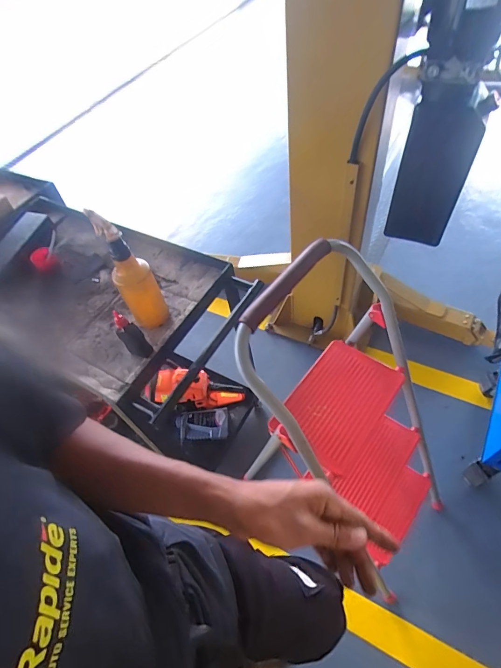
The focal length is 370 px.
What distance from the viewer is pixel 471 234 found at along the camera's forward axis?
207.7 centimetres

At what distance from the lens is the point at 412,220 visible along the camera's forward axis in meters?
1.187

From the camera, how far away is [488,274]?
6.584 feet

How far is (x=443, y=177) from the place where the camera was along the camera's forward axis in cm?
106.8

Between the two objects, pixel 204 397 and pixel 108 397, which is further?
pixel 204 397

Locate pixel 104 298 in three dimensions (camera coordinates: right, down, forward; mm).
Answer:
(-390, -94, 993)

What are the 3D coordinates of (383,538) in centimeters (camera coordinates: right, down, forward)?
(13.4, 20.6, 37.6)

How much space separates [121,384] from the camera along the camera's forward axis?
2.724ft

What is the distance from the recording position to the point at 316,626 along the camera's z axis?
64.6 centimetres

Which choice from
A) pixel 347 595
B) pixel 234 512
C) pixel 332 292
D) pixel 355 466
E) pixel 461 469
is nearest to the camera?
pixel 234 512

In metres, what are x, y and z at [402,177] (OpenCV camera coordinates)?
(0.467, -0.480, 1.147)

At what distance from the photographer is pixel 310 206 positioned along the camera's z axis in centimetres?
141.1

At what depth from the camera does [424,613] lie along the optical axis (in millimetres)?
1230

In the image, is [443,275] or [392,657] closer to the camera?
[392,657]

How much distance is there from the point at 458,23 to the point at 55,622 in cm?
127.4

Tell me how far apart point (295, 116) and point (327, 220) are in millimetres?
359

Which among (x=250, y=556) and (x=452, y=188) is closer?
(x=250, y=556)

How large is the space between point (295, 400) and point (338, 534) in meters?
0.515

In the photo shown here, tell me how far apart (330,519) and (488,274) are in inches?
82.39

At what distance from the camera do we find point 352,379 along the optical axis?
912 millimetres

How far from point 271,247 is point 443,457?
1473mm

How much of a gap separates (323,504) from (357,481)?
1.621 ft

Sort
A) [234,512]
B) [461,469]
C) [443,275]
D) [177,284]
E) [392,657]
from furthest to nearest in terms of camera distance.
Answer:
1. [443,275]
2. [461,469]
3. [392,657]
4. [177,284]
5. [234,512]
